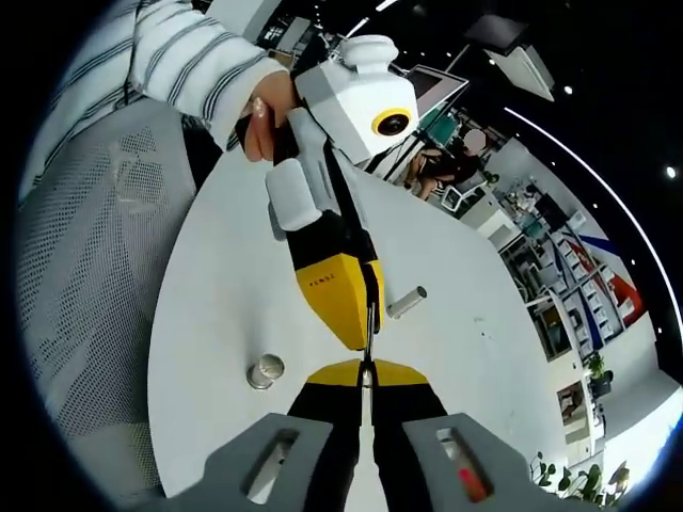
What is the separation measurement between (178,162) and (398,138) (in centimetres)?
28.2

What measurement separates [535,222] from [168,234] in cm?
453.1

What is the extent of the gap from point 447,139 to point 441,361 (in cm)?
178.3

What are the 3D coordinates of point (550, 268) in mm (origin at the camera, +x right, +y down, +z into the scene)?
(4200, 158, 3568)

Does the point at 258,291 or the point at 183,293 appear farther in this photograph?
the point at 258,291

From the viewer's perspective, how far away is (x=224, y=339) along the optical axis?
186 millimetres

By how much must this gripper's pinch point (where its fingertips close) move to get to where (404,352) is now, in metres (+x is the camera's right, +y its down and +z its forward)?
(0.066, 0.069, 0.174)

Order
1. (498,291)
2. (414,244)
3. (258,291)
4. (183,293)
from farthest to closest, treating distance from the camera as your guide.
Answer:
1. (498,291)
2. (414,244)
3. (258,291)
4. (183,293)

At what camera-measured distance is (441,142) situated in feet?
5.192

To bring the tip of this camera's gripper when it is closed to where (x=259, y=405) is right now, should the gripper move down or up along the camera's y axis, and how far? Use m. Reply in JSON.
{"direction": "down", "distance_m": 0.073}

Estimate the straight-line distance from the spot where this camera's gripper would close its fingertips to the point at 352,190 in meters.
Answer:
0.116

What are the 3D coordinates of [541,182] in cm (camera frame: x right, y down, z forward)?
(439.7, -185.0, 378.5)

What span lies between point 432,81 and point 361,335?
82.2 centimetres

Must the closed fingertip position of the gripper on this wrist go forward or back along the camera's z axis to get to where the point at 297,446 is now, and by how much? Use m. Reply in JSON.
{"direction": "back", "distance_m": 0.080}

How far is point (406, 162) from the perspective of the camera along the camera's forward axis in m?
2.122

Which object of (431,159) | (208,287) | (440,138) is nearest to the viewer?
(208,287)

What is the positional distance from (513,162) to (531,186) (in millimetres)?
742

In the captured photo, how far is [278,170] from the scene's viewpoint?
0.326 feet

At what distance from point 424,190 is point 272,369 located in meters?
2.282

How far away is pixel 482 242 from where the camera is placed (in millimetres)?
899

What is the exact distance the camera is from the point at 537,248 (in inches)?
158.03

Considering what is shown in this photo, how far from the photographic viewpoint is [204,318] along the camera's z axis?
0.608ft

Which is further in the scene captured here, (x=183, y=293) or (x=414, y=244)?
(x=414, y=244)

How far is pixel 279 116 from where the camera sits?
115mm

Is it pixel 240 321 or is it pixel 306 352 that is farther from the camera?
pixel 306 352

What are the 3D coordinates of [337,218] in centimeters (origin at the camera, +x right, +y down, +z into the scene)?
(-0.9, -2.1, 11.2)

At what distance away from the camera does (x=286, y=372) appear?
0.662 feet
